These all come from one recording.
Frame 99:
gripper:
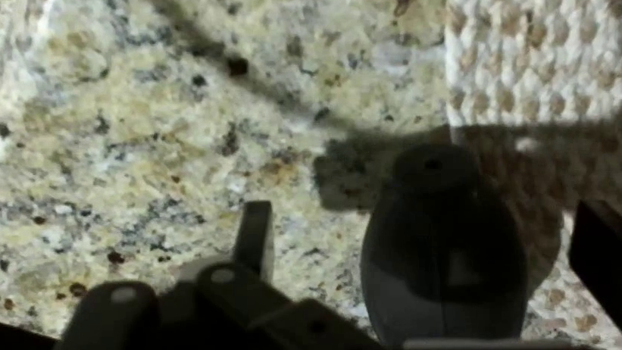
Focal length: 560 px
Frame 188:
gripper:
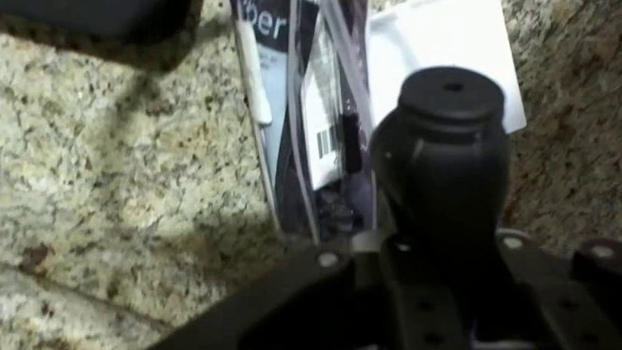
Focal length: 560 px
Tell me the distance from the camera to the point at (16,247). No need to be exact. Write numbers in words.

Fourteen inches

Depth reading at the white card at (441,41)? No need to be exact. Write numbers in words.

Thirteen inches

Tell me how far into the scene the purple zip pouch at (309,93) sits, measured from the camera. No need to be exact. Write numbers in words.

Eleven inches

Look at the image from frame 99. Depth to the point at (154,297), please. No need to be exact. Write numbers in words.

Four inches

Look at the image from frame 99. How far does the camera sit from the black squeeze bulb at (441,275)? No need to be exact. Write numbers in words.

Six inches

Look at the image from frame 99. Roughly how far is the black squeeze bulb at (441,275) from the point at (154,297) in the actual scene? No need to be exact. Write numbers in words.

Three inches

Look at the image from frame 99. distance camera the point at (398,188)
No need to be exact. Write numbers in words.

Six inches

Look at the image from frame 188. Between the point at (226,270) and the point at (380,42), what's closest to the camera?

The point at (380,42)

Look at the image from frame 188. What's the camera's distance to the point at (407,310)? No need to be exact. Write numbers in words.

Four inches

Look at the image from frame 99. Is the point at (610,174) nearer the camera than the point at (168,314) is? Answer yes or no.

No

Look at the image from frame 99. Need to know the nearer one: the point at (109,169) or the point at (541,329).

The point at (109,169)

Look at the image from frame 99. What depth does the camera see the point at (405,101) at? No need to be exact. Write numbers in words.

Seven inches

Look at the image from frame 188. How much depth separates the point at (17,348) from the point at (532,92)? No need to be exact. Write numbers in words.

Three inches

